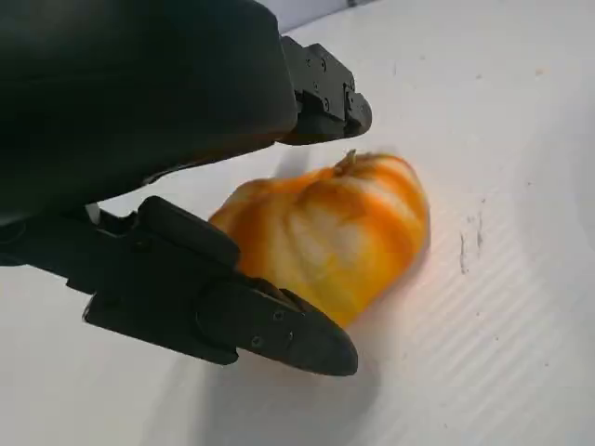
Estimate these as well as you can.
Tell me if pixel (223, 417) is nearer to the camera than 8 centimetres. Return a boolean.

false

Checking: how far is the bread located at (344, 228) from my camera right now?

roughly 13.5 centimetres

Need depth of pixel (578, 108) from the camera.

roughly 18.0 centimetres

